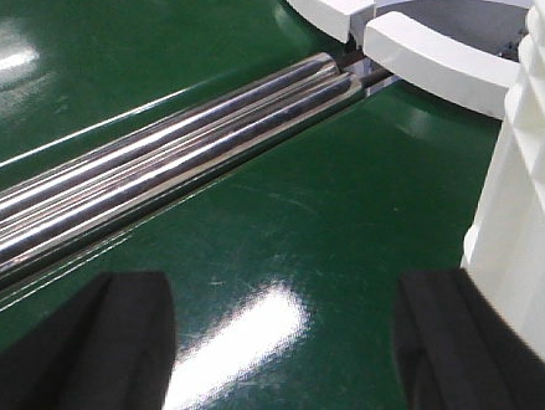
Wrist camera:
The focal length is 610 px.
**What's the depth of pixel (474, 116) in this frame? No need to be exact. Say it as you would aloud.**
Fifty-one centimetres

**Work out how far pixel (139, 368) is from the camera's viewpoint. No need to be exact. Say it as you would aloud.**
Nine centimetres

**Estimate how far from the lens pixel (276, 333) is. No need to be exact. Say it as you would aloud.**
Thirty-eight centimetres

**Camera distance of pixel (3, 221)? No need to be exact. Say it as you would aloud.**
Forty-five centimetres

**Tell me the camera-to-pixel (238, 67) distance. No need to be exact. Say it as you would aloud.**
Fifty-eight centimetres

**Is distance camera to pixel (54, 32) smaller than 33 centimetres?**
No

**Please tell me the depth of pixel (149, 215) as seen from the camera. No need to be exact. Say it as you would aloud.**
Forty-five centimetres

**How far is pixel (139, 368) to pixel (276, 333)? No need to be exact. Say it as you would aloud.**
Thirty centimetres

